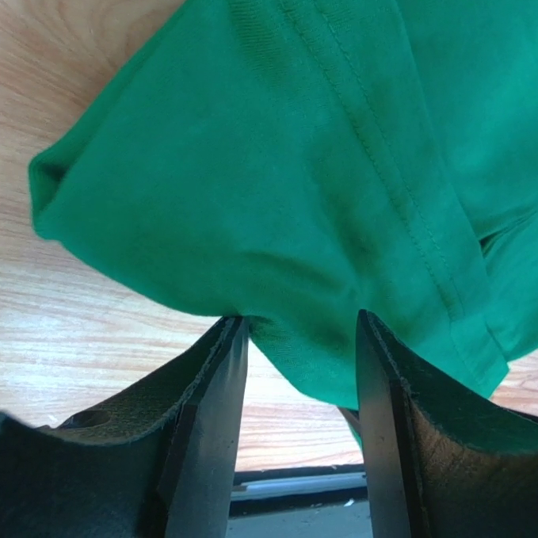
Which way is the green t-shirt seen at x=362, y=146 from the gripper, left or right?
right
